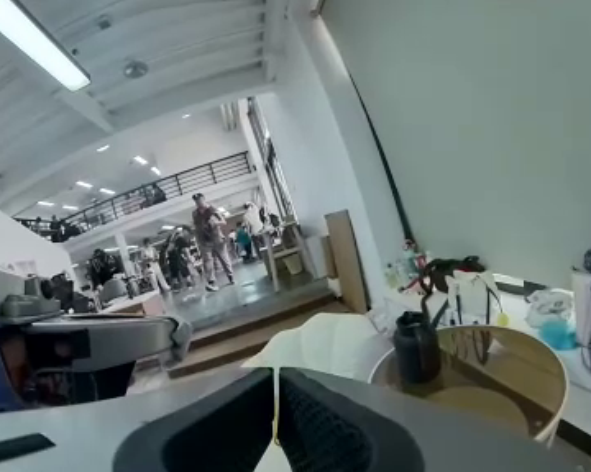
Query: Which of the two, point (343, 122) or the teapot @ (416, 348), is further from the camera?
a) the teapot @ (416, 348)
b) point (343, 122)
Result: b) point (343, 122)
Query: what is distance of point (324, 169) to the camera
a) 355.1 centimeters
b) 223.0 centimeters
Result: b) 223.0 centimeters
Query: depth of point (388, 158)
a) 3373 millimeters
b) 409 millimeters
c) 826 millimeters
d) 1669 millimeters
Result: d) 1669 millimeters
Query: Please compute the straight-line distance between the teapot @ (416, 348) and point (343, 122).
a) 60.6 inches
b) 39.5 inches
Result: a) 60.6 inches
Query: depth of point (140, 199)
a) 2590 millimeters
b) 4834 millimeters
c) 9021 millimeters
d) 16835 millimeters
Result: b) 4834 millimeters
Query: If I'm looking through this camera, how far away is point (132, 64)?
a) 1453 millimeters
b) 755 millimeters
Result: a) 1453 millimeters
